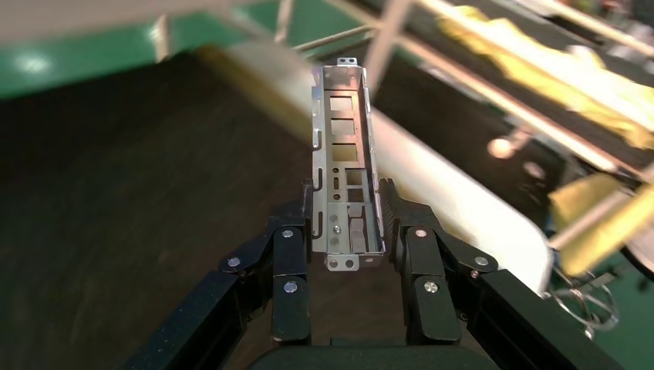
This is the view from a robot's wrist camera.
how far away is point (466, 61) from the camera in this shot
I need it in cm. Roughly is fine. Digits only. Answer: 82
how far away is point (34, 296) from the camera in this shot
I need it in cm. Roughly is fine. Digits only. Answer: 24
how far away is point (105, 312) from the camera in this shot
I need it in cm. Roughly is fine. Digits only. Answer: 25
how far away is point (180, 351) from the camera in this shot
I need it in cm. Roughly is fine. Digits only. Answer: 8
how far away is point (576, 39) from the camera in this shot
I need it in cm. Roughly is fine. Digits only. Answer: 115
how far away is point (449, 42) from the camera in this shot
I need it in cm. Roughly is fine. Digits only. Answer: 84
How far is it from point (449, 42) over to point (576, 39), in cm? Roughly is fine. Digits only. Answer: 65
